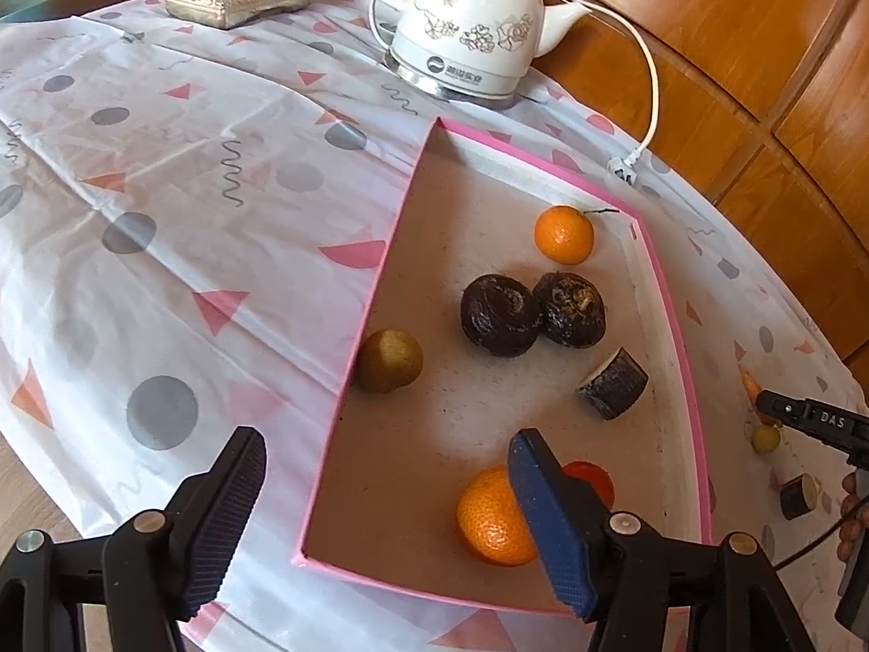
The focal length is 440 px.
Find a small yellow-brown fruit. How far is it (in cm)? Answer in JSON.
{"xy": [390, 359], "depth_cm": 16.7}
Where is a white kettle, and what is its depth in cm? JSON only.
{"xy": [474, 24], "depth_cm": 33.5}
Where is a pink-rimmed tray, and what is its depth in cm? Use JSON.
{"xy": [402, 452], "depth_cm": 17.0}
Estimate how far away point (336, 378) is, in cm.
18.4
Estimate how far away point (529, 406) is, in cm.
20.1
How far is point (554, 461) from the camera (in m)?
0.094
